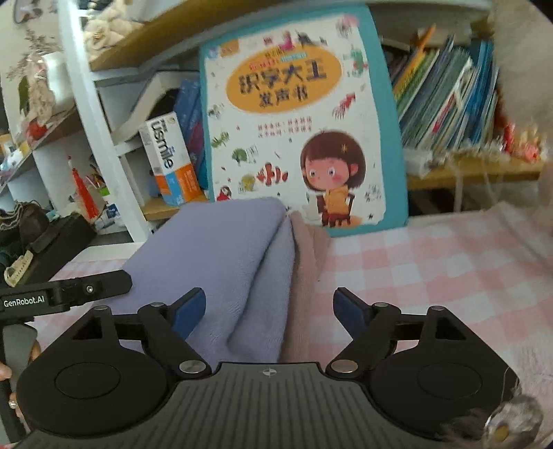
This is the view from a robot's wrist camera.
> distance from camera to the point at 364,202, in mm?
About 266 mm.
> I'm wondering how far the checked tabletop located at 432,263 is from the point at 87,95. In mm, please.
About 515 mm.
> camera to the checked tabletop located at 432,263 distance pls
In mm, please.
About 204 mm.
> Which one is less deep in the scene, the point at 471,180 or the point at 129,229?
The point at 471,180.
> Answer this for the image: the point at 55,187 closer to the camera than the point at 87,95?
No.
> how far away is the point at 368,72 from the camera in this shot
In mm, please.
About 232 mm.
